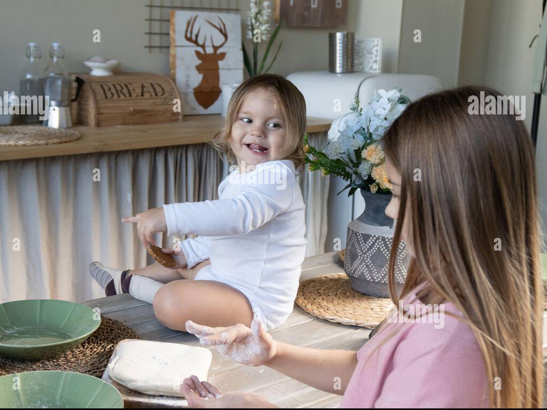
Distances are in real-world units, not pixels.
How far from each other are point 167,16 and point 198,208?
1.84 meters

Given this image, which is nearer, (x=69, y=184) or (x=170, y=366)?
(x=170, y=366)

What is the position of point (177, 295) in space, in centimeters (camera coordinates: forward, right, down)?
(123, -18, 17)

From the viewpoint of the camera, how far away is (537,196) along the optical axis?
0.81 meters

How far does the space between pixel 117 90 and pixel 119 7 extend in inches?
16.3

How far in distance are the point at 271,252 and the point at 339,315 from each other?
0.64 ft

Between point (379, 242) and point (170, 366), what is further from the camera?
point (379, 242)

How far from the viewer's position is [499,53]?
407 centimetres

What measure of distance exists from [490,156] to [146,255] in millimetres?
2048

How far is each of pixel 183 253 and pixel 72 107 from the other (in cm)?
116

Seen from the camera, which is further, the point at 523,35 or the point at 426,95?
the point at 523,35

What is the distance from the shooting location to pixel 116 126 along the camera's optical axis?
8.27ft

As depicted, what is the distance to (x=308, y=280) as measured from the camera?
62.4 inches

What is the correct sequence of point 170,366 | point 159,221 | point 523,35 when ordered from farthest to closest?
point 523,35
point 159,221
point 170,366

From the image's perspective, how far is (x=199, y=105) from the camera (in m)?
2.97

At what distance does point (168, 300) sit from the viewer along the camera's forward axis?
123cm

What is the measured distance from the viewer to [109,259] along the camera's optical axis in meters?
2.46

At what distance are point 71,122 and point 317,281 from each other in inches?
53.7

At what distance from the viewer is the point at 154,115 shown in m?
2.67

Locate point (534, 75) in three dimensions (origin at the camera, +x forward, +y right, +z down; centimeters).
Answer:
(329, 128, -64)

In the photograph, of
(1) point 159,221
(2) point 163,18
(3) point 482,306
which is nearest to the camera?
(3) point 482,306

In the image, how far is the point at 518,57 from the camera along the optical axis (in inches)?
157

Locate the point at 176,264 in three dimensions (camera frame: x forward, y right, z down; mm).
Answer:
(1557, -228, 140)
